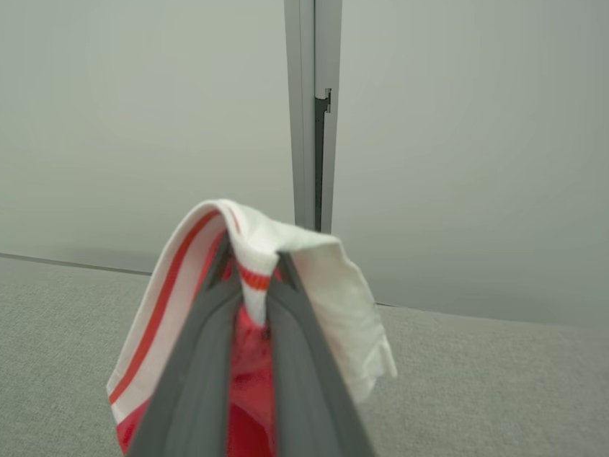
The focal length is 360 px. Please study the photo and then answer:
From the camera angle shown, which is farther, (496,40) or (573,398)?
(496,40)

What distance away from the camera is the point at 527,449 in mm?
267

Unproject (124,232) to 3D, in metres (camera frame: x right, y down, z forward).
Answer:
(-0.392, 0.009, 0.724)

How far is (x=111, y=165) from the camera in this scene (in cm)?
62.1

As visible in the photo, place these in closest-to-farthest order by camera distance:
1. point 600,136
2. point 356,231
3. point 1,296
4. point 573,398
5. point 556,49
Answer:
1. point 573,398
2. point 1,296
3. point 556,49
4. point 600,136
5. point 356,231

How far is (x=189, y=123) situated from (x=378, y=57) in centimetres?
30.0

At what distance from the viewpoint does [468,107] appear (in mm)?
481

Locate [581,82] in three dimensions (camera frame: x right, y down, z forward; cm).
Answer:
(32.8, -17.4, 44.4)

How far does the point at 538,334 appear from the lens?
36.4cm

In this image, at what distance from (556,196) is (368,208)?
0.849ft

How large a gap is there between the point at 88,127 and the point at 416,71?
0.54 metres

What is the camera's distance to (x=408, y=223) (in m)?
0.60

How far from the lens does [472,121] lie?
49.0cm

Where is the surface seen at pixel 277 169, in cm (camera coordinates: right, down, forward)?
(-4.5, -9.8, 57.8)

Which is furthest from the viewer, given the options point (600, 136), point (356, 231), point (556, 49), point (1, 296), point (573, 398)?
point (356, 231)

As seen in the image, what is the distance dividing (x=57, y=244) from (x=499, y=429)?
920 mm

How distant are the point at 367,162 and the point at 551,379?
343 millimetres

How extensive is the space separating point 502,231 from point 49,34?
776 millimetres

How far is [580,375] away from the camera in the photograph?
32.1 cm

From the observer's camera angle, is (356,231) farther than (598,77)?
Yes

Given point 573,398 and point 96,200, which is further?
point 96,200

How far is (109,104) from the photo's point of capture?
0.55m

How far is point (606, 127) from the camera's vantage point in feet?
1.55
